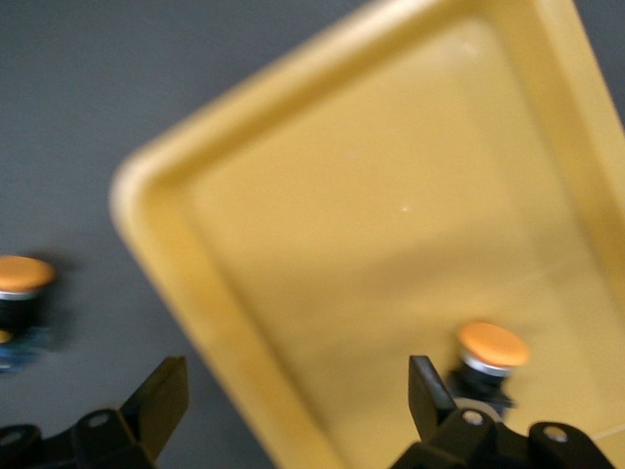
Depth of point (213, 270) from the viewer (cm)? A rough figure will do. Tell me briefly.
From the viewpoint of this photo, point (213, 270) is 25 centimeters away.
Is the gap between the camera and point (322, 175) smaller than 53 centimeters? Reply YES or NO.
YES
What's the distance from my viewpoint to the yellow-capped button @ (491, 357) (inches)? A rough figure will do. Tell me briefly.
From the viewpoint of this photo, the yellow-capped button @ (491, 357) is 9 inches away.
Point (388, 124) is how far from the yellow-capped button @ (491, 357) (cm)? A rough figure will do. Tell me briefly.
From the yellow-capped button @ (491, 357) to point (388, 124) it is 16 centimeters.
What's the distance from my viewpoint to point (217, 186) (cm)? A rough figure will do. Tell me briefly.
The depth of point (217, 186) is 25 centimeters.
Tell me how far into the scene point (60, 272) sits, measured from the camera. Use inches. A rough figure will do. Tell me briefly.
The depth of point (60, 272) is 11 inches.
